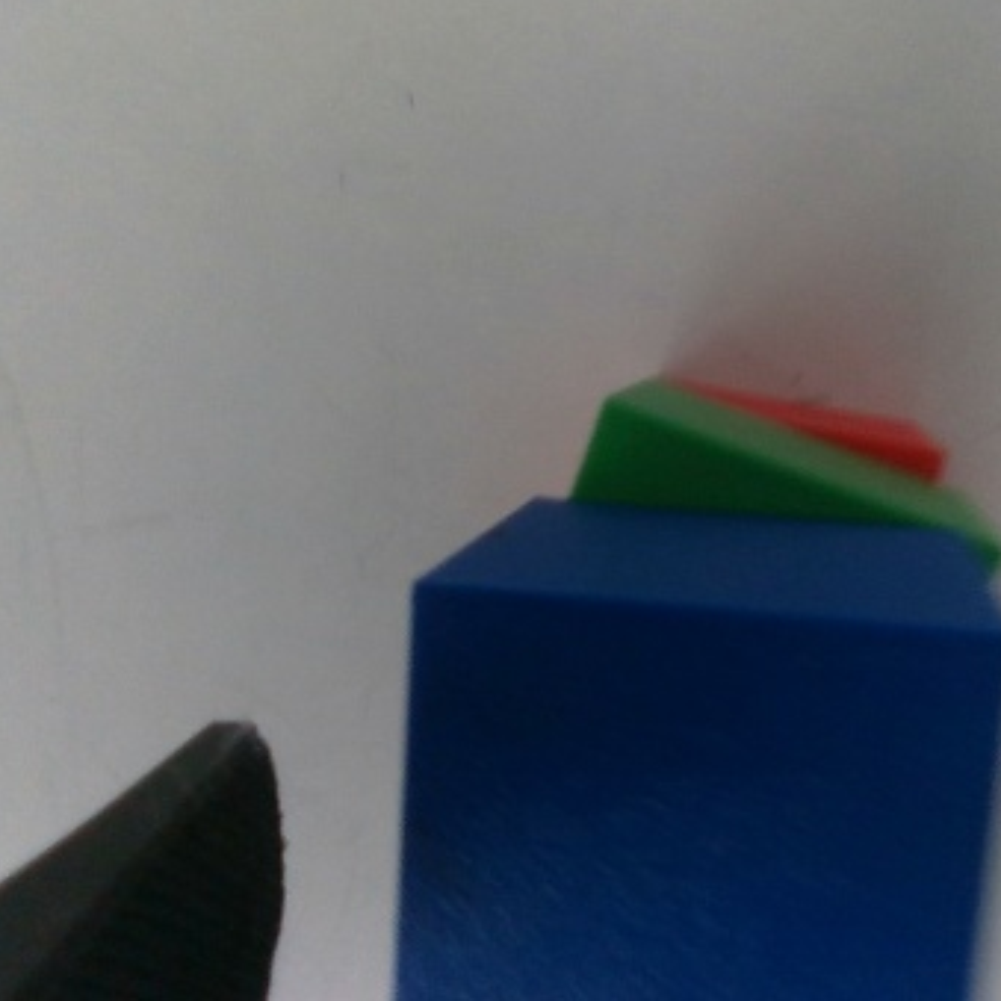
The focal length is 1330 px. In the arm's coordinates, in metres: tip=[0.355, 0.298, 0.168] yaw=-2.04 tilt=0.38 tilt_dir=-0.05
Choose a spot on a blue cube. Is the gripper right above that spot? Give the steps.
Blue cube: at (707, 766)
Where the gripper would land: (670, 791)
Gap right in the image ≈ 0.004 m
Gap up in the image ≈ 0.003 m
Image right, in the arm's axes = (cos(yaw), sin(yaw)) = (cos(-2.04), sin(-2.04)) = (-0.452, -0.892)
Image up, in the arm's axes = (-sin(yaw), cos(yaw)) = (0.892, -0.452)
Move = gap right × image right + gap up × image up = 0.004 × (-0.452, -0.892) + 0.003 × (0.892, -0.452) = (0.001, -0.005) m
Goal = tip + move = (0.355, 0.298) + (0.001, -0.005) = (0.356, 0.293) m
Length of the move = √(0.001² + (-0.005)²) = 0.005 m
Lined up (within 0.02 m)? 0.005 < 0.02, so yes
